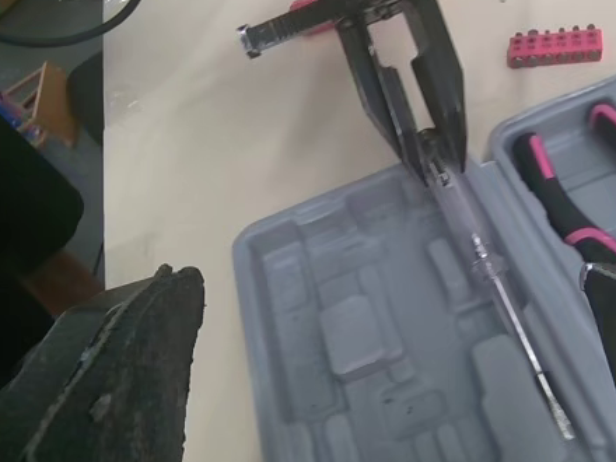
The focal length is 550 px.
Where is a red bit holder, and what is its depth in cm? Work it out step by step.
Pixel: (532, 49)
Opposite edges: (508, 50), (603, 42)
Size in pixels = sqrt((603 - 508)**2 + (50 - 42)**2) = 95 px
Actual size ~ 4.8 cm
Depth = focal length * actual size / size in pixels = 550 * 4.8 / 95 = 27.8 cm
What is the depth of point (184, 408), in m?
0.087
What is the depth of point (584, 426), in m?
0.171
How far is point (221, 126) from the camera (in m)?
0.350
